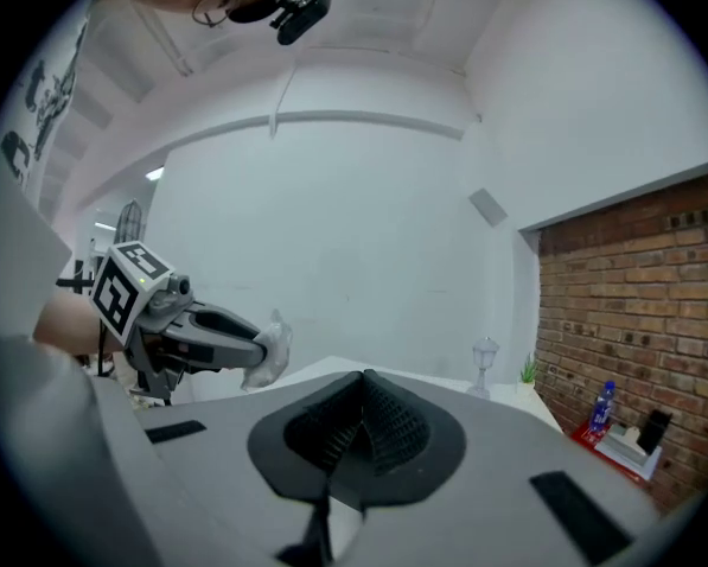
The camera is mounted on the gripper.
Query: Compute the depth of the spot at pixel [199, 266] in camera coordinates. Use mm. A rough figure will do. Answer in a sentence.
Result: The camera depth at the spot at pixel [199, 266] is 997 millimetres.
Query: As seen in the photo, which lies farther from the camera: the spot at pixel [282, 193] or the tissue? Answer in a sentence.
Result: Ranking the spot at pixel [282, 193] and the tissue by depth, the farther comes out as the spot at pixel [282, 193].
